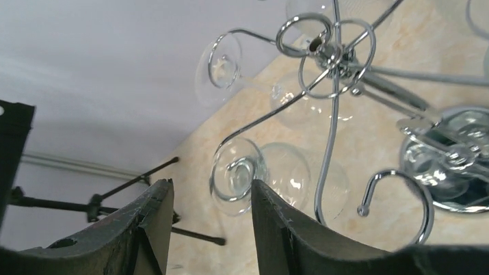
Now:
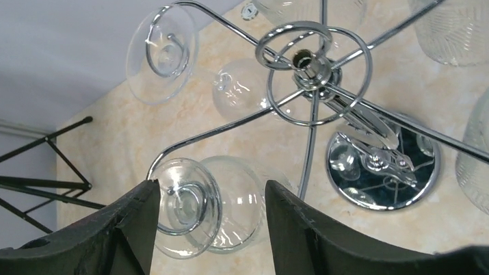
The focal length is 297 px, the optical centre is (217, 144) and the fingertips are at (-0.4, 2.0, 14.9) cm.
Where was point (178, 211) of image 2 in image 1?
[235, 180]
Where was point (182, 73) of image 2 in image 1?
[235, 83]
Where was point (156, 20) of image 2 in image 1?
[214, 47]
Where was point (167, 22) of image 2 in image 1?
[222, 47]
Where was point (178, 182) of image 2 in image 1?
[235, 158]
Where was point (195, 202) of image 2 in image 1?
[246, 171]
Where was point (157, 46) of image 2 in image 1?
[216, 66]
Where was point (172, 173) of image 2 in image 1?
[228, 153]
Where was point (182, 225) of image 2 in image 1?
[238, 191]
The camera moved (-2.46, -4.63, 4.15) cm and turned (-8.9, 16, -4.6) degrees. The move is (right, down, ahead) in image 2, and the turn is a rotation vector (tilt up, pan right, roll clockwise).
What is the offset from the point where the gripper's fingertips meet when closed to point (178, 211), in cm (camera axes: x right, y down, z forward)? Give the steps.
Match in image 1: (235, 180)
Lens distortion: small
With the camera's turn undone = (235, 180) rotated by (8.9, -16, 4.6) degrees = (150, 132)
Disparity in y = 132 - 211 = -79 px
Pixels from centre = 132 - 144 = -12 px
Depth = (focal length × move down - pixels from centre × move ahead) / disparity = (297 × (-4.63) - (-12) × 4.15) / (-79) = (-1375.11 - (-49.8)) / (-79) = -1325.31 / (-79) = 16.8 cm
Right of the camera = (x - centre x) × depth / focal length = (178 - 217) × 16.8 / 297 = -2.2 cm
Down from the camera = (y - centre y) × depth / focal length = (211 - 144) × 16.8 / 297 = 3.8 cm
From the fingertips = (right, down, depth) - fingertips = (-2.2, 3.8, 16.8) - (-0.4, 2.0, 14.9) = (-1.8, 1.8, 1.9) cm
Between the fingers? no
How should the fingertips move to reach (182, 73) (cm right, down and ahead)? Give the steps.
Match in image 1: (235, 83)
Lens distortion: small
With the camera's turn undone = (235, 83) rotated by (8.9, -16, 4.6) degrees = (157, 29)
Disparity in y = 29 - 73 = -44 px
Pixels from centre = 29 - 144 = -115 px
Depth = (focal length × move down - pixels from centre × move ahead) / disparity = (297 × (-4.63) - (-115) × 4.15) / (-44) = (-1375.11 - (-477.25)) / (-44) = -897.86 / (-44) = 20.4 cm
Right of the camera = (x - centre x) × depth / focal length = (182 - 217) × 20.4 / 297 = -2.4 cm
Down from the camera = (y - centre y) × depth / focal length = (73 - 144) × 20.4 / 297 = -4.9 cm
From the fingertips = (right, down, depth) - fingertips = (-2.4, -4.9, 20.4) - (-0.4, 2.0, 14.9) = (-2.0, -6.9, 5.5) cm
Between the fingers? no
